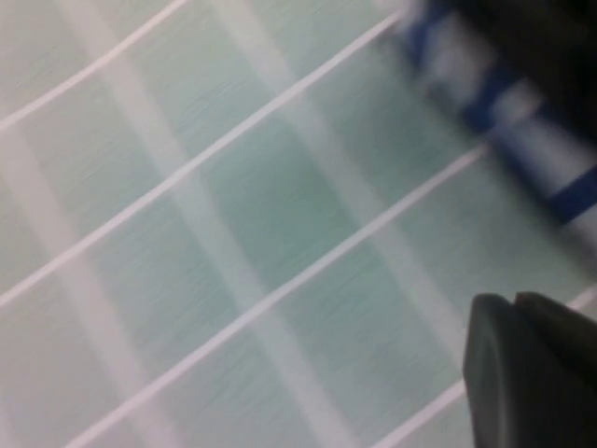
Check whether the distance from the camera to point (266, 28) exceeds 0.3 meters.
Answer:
no
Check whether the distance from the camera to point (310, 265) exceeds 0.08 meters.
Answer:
yes
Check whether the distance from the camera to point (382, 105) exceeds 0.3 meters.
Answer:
no
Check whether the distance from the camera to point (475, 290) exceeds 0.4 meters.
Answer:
no
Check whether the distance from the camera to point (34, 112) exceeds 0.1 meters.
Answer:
yes
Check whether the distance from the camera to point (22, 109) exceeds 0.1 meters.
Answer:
yes
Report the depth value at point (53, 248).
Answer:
0.187 meters, roughly.
